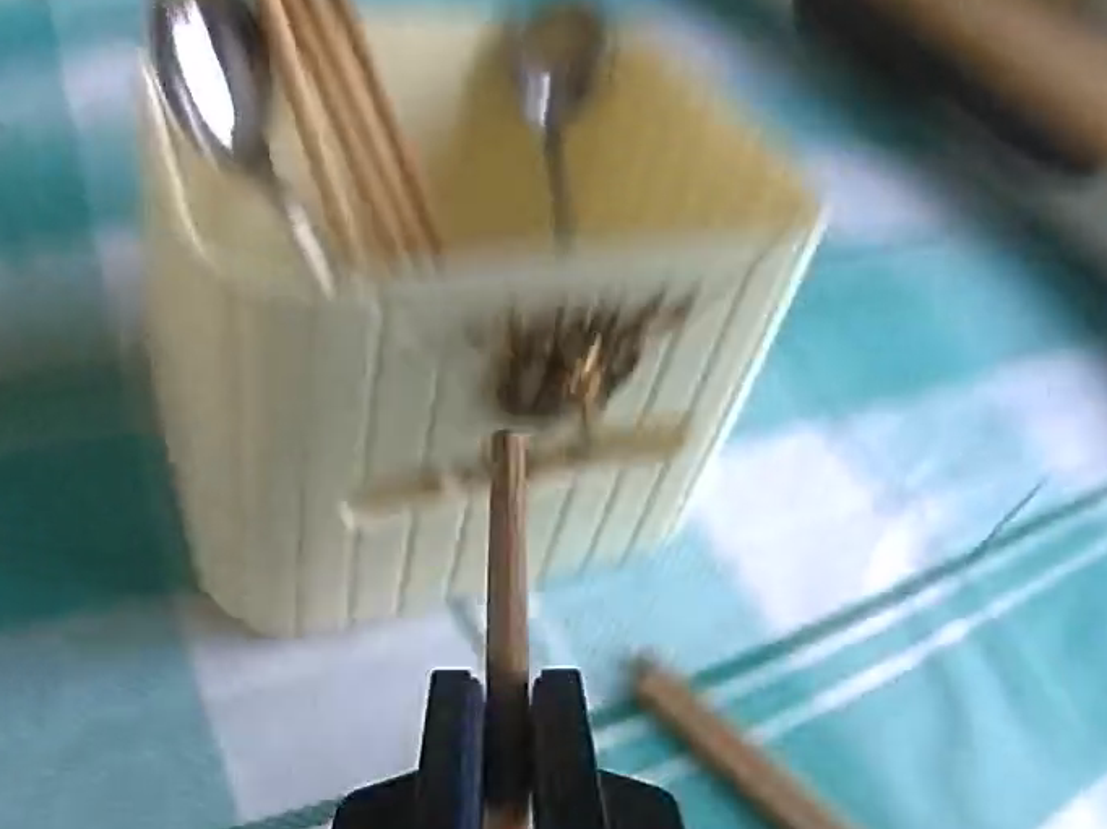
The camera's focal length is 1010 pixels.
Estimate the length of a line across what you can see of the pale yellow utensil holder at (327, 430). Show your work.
True size ≈ 17.9 cm
Edge pixels: (420, 12), (550, 577)
Size in pixels = √((550 − 420)² + (577 − 12)²) = 580 px
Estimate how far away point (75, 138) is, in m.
0.433
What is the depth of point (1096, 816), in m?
0.277
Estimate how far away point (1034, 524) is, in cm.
36.7
